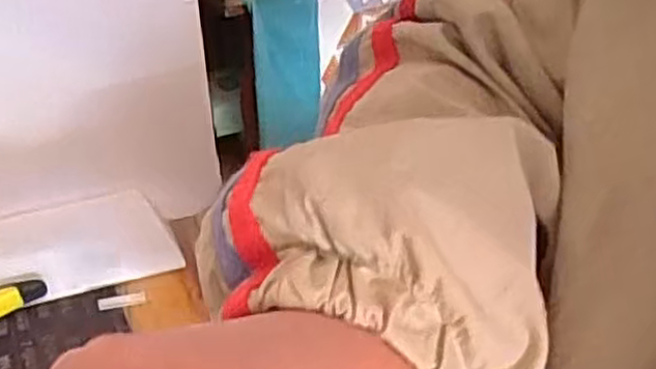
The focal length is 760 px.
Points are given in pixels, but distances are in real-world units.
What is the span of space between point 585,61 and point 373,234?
0.100 metres

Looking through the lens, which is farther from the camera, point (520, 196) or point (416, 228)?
point (520, 196)

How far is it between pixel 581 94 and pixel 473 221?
71 millimetres

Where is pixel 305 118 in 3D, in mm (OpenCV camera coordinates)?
(-61, -159, 1897)

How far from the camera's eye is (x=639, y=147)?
0.805 feet

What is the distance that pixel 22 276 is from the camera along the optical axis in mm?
387

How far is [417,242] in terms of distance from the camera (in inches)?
7.87

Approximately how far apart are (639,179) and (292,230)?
10.6cm

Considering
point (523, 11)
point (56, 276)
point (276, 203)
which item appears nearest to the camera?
point (276, 203)

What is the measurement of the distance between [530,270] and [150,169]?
253 mm

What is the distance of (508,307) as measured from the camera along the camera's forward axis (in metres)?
0.211

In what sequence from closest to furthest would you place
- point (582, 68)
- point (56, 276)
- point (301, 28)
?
point (582, 68) < point (56, 276) < point (301, 28)

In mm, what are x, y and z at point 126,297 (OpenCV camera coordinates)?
(-105, 59, 386)

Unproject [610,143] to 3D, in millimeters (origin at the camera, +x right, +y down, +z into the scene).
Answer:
(84, -12, 252)

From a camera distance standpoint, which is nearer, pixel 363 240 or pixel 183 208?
pixel 363 240

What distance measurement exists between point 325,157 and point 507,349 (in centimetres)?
7.1

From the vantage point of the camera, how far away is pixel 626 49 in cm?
24.6

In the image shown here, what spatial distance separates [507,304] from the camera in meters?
0.211

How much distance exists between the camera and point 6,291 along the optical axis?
37.3cm

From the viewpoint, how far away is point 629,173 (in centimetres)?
24.9

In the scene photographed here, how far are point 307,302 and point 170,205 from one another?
0.823 ft

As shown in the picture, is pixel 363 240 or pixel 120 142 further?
pixel 120 142

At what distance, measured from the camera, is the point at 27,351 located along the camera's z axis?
1.155 ft
